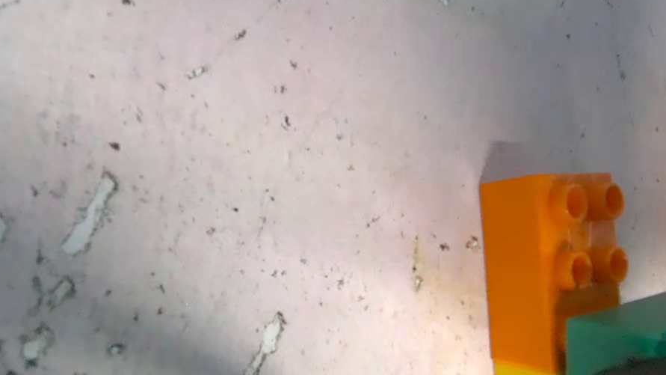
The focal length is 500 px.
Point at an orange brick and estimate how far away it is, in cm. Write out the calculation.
Position in the image: (557, 262)
Edge pixels: (487, 277), (627, 269)
Size in pixels = √((627 - 487)² + (277 - 269)²) = 140 px
Real size ≈ 3.8 cm
Distance from the camera = focal length × real size / size in pixels = 500 × 3.8 / 140 = 13.6 cm
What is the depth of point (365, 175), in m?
0.126
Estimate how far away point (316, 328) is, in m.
0.119
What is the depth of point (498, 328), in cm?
14.2
